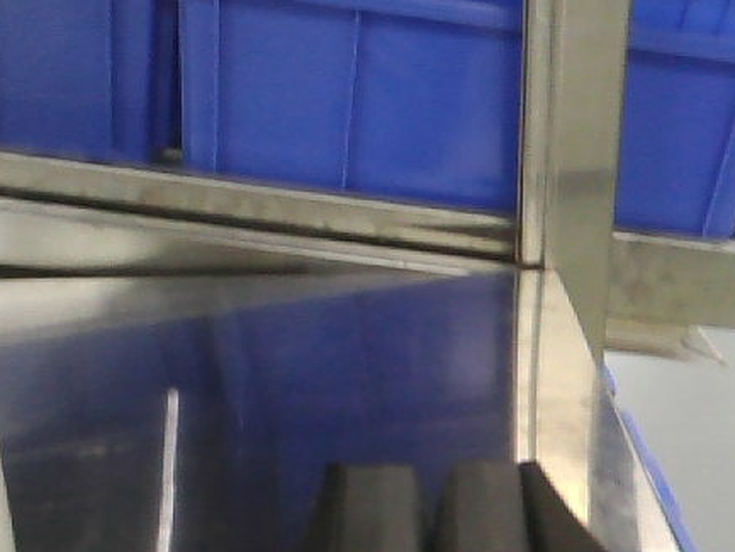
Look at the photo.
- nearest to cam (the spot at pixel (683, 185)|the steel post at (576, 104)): steel post at (576, 104)
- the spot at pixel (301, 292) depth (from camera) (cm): 57
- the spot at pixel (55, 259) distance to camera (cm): 62
